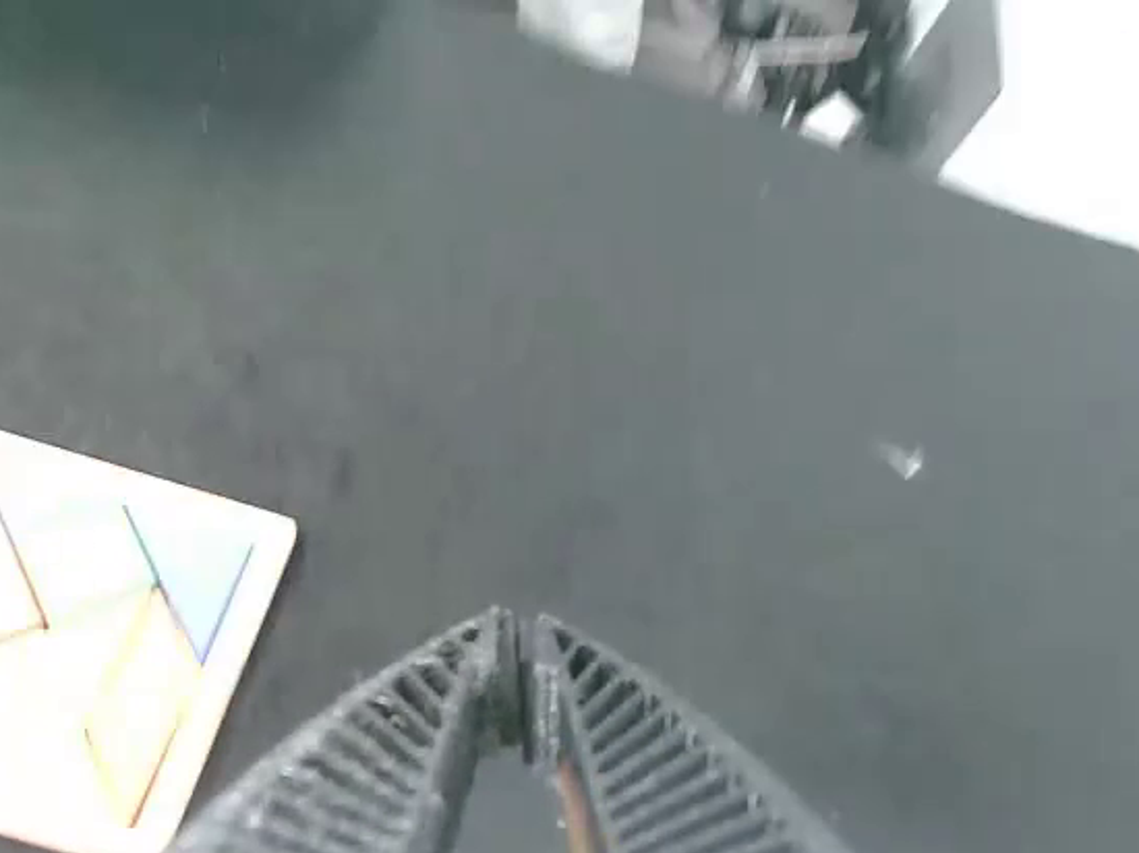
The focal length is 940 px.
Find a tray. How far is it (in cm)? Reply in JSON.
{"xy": [137, 497], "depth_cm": 32.9}
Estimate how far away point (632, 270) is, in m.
0.413
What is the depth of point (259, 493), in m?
0.341
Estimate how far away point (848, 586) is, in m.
0.371
